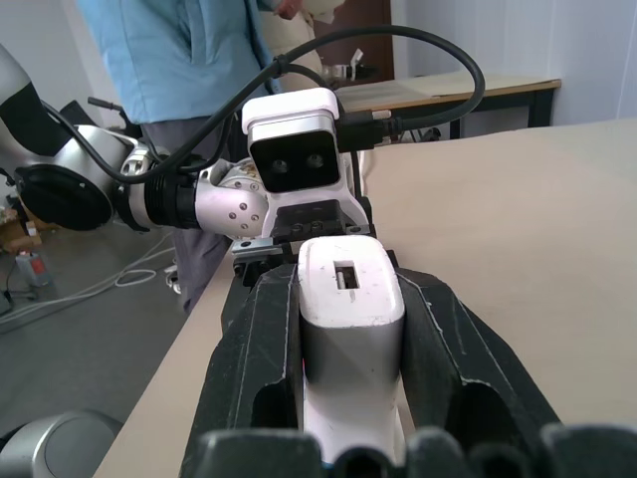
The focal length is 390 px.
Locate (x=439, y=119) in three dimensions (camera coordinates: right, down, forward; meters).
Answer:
(0.071, -0.067, 0.220)

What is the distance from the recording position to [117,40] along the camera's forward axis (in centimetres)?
81.2

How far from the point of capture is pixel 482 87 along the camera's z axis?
214mm

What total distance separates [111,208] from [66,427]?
180mm

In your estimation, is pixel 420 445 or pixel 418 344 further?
pixel 418 344

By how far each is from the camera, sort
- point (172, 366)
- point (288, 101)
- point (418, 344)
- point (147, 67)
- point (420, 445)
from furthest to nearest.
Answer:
point (147, 67), point (172, 366), point (288, 101), point (418, 344), point (420, 445)

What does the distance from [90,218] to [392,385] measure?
29.3cm

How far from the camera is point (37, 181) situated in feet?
0.895

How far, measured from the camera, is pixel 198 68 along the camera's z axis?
850 mm

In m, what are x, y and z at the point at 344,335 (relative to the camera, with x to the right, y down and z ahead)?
(0.006, 0.019, 0.078)

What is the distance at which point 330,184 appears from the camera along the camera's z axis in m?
0.210

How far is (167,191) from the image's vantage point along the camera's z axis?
11.89 inches

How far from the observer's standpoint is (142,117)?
33.60 inches

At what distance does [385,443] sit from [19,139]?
0.998 ft

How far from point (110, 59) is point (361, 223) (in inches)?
33.39

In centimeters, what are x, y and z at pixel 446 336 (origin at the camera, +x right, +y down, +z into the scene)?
(2.2, 1.6, 6.5)

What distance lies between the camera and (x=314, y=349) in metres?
0.081

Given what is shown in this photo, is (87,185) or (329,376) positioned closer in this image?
(329,376)

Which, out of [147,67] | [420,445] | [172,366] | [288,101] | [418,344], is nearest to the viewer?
[420,445]

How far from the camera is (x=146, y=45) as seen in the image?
81.6 centimetres

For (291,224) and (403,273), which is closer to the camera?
(403,273)

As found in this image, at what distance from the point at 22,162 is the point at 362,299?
29.6 cm
